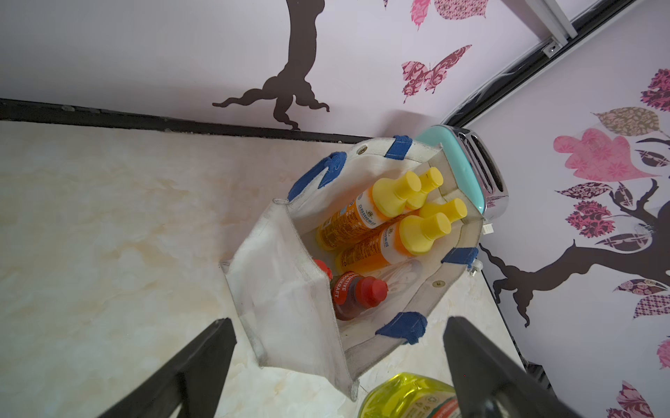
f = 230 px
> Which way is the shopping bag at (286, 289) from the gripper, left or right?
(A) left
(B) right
(A) left
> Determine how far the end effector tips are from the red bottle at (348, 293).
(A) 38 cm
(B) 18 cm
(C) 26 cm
(B) 18 cm
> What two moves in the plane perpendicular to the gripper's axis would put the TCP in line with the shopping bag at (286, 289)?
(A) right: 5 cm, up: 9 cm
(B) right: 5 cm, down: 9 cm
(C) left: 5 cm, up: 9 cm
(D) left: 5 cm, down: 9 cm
(D) left: 5 cm, down: 9 cm
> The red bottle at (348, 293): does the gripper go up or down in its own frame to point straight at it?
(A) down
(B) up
(A) down
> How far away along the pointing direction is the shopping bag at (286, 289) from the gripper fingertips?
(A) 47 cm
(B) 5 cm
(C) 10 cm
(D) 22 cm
(C) 10 cm
